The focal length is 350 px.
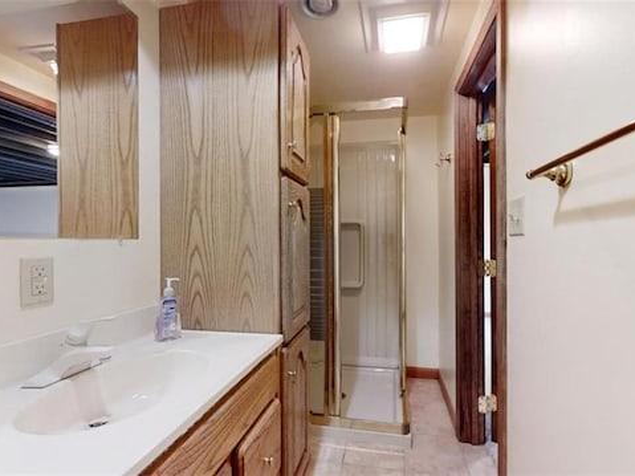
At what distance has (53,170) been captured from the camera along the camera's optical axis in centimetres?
107

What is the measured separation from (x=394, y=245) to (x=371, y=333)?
713 mm

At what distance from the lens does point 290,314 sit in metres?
1.41

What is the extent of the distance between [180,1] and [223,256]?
3.26 feet

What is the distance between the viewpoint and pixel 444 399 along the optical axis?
2412mm

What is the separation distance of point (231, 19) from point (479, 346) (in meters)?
1.93

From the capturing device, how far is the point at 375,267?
9.12ft

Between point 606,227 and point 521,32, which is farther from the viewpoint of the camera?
point 521,32

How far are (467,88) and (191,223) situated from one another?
156 centimetres

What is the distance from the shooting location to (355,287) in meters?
2.78

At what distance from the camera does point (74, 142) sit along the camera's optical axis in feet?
3.72

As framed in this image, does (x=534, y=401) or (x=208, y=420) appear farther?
(x=534, y=401)

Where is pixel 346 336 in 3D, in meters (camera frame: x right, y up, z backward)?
(0.24, -0.77, -2.78)

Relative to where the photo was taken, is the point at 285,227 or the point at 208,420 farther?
the point at 285,227

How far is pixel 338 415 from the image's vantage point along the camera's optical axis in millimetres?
2064

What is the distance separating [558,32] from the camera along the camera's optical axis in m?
0.86

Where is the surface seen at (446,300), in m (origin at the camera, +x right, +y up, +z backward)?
(0.91, -0.44, -2.44)

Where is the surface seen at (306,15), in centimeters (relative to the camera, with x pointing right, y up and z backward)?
(-4, 101, -160)

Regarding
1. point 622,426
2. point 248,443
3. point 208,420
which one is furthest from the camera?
point 248,443

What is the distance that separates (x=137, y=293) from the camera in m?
1.29

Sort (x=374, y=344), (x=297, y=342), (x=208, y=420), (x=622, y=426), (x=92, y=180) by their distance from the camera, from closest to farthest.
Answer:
1. (x=622, y=426)
2. (x=208, y=420)
3. (x=92, y=180)
4. (x=297, y=342)
5. (x=374, y=344)

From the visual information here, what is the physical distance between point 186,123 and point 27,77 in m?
0.50

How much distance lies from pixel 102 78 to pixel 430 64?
1.69 metres
